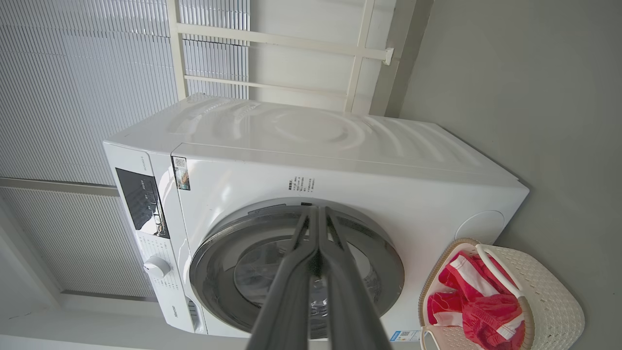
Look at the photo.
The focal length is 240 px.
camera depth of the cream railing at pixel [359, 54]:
45.8 in
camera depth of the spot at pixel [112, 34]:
47.8 in
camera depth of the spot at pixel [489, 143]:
24.1 in
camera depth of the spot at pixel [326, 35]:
48.8 in
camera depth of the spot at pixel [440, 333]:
22.9 in
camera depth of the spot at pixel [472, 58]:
27.8 in
